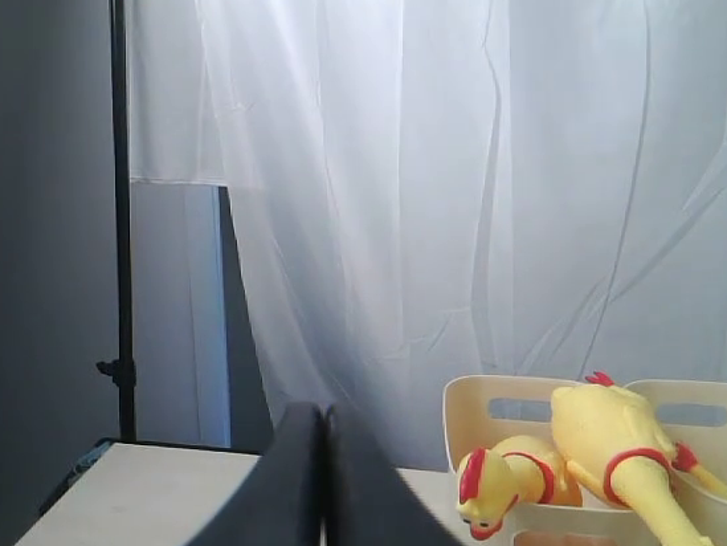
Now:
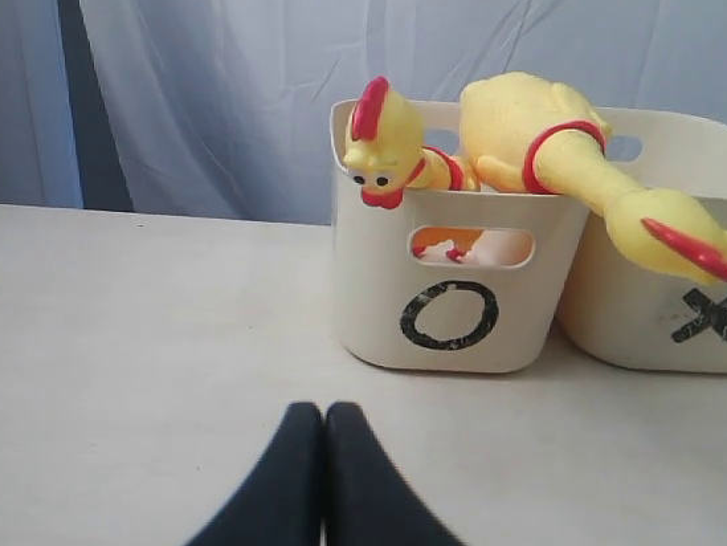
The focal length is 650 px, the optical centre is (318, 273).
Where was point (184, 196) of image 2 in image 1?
hidden
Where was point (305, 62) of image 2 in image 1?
[420, 322]
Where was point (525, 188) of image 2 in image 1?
[606, 498]
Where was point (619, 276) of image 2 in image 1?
out of view
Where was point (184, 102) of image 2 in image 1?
[319, 346]
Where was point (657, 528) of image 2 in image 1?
out of view
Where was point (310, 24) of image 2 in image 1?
[424, 294]
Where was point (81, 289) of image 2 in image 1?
hidden
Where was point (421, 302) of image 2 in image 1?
out of view
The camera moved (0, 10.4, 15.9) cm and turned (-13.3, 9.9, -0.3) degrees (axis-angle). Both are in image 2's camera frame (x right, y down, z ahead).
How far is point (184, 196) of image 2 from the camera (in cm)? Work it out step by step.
In image 1: hidden, so can't triangulate
Depth ≈ 98.2 cm
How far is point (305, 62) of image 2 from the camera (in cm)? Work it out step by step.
In image 1: (420, 322)
Lens distortion: small
With the camera's turn undone = (420, 322) rotated by (13.3, -9.9, 0.3) degrees = (307, 170)
Disparity in y = 170 − 62 = 108 px
Pixels from centre = 170 − 273 = -103 px
Depth = (focal length × move down − pixels from centre × move ahead) ÷ disparity = (650 × 10.4 − (-103) × 15.9) ÷ 108 = (6760 − (-1637.7)) ÷ 108 = 8397.7 ÷ 108 = 77.8 cm
